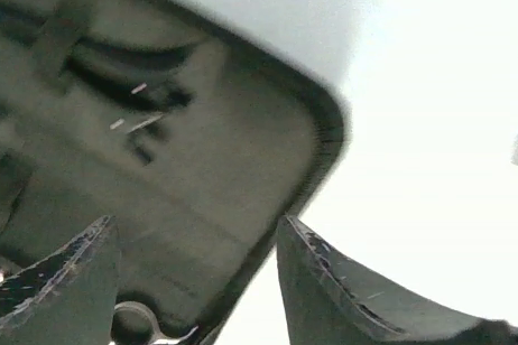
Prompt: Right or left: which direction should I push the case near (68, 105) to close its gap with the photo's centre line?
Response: Right

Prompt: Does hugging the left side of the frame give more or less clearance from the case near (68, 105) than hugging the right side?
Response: Less

